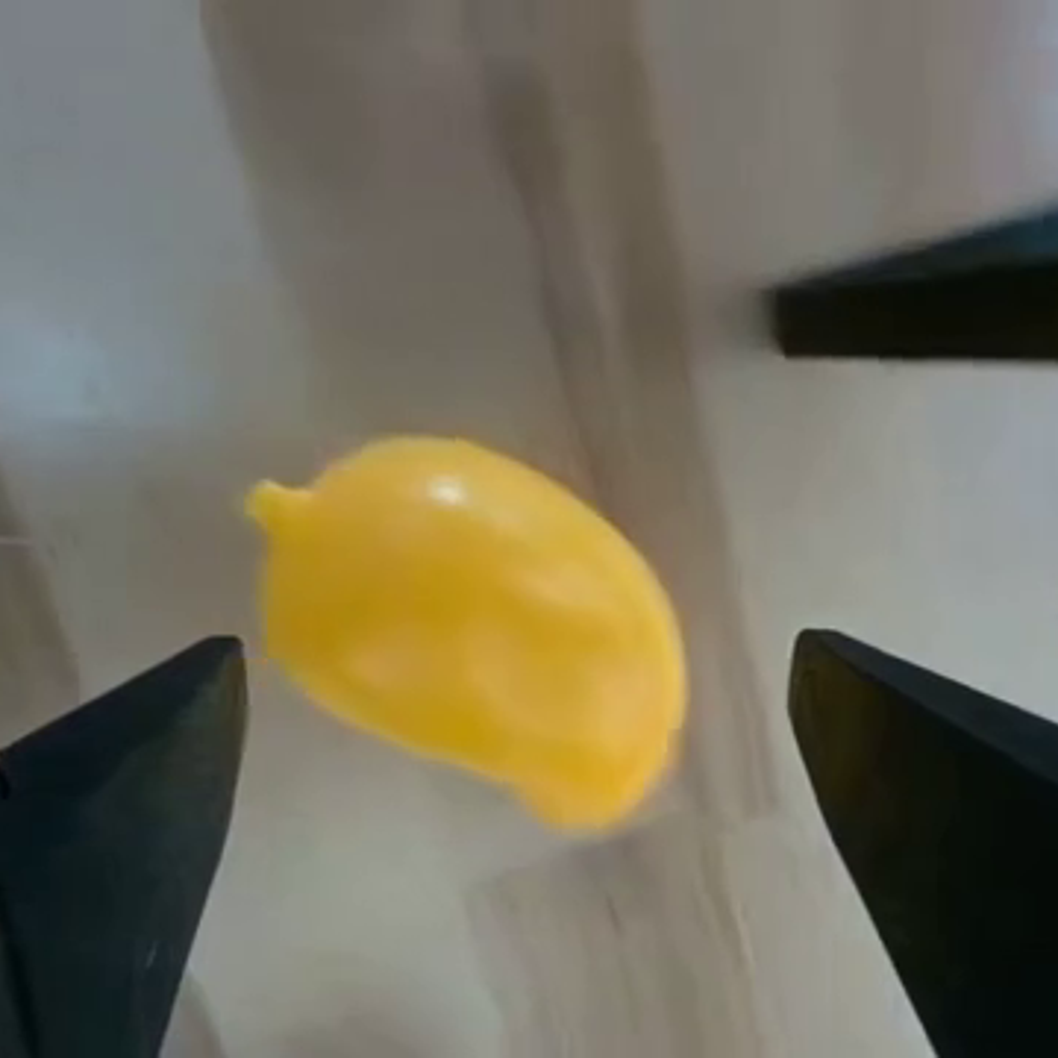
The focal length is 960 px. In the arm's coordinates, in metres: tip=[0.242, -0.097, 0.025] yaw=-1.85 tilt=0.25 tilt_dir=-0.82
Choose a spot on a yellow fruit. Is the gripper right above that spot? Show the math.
Yellow fruit: pixel (471, 662)
Going straight down, the gripper lands at: (525, 664)
Gap right in the picture ≈ -0.006 m
Gap up in the picture ≈ 0.000 m
Picture right, in the arm's axes = (cos(yaw), sin(yaw)) = (cos(-1.85), sin(-1.85)) = (-0.276, -0.961)
Picture up, in the arm's axes = (-sin(yaw), cos(yaw)) = (0.961, -0.276)
Move = gap right * picture right + gap up * picture up = -0.006 * (-0.276, -0.961) + 0.000 * (0.961, -0.276) = (0.002, 0.006) m
New position = tip + move = (0.242, -0.097) + (0.002, 0.006) = (0.244, -0.091) m
Distance to move = sqrt(0.002^2 + 0.006^2) = 0.006 m
Lined up (within 0.02 m)? 0.006 < 0.02, so yes
